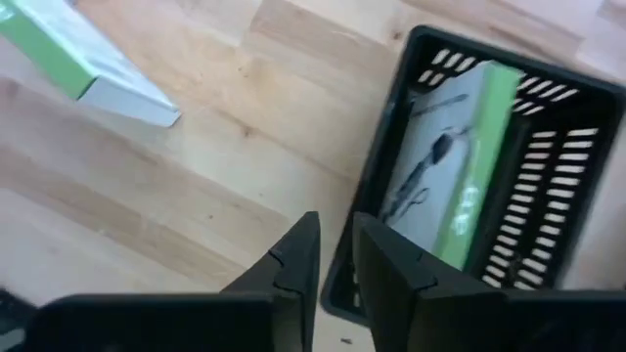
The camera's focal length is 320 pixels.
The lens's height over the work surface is 218 millimetres.
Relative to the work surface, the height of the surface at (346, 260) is 51 millimetres.
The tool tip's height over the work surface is 109 millimetres.
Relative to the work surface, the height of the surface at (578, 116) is 38 millimetres.
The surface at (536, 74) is 49 millimetres above the work surface.
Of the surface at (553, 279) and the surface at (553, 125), the surface at (553, 125) is lower.
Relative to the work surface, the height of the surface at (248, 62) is 0 millimetres.
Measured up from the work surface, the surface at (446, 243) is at 88 millimetres.
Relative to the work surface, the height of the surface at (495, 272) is 16 millimetres.
